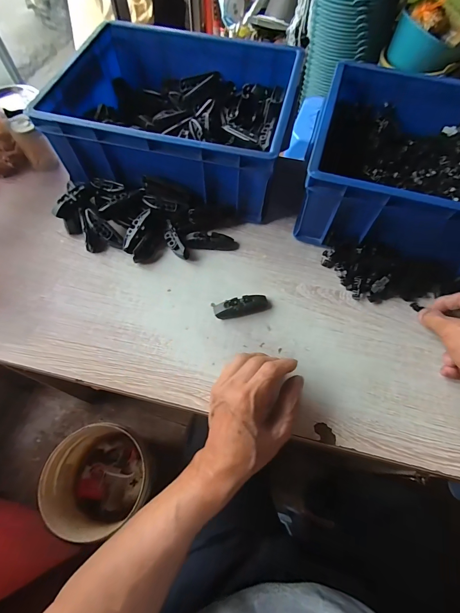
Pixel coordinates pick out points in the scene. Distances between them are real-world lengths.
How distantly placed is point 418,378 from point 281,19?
1537 millimetres

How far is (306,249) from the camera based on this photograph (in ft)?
1.536

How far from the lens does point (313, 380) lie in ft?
1.259

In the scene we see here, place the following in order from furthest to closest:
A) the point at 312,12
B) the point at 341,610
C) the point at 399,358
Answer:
1. the point at 312,12
2. the point at 399,358
3. the point at 341,610

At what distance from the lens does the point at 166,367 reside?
0.387 metres

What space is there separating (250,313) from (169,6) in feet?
6.708

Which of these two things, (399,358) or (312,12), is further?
(312,12)

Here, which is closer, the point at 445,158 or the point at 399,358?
the point at 399,358

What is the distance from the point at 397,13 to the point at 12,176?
141.6 centimetres

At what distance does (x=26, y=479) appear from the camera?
984mm

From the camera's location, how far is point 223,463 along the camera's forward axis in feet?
0.992

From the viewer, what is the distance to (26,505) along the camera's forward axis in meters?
0.965

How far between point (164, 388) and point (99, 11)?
1.921 meters

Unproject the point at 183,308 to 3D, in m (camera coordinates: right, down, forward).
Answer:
(-0.064, 0.003, 0.424)

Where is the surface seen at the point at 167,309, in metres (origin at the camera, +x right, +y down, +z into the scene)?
(-0.085, 0.005, 0.422)

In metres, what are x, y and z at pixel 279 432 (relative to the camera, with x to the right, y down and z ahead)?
(0.049, 0.124, 0.303)

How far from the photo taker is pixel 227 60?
0.506 m

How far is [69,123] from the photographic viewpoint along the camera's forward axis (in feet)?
1.295

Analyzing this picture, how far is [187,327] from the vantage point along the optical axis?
41.0 cm

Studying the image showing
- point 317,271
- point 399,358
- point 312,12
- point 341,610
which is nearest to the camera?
point 341,610

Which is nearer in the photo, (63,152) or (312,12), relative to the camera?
(63,152)

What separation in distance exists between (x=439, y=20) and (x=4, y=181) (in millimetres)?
1393

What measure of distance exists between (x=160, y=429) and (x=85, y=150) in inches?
35.51
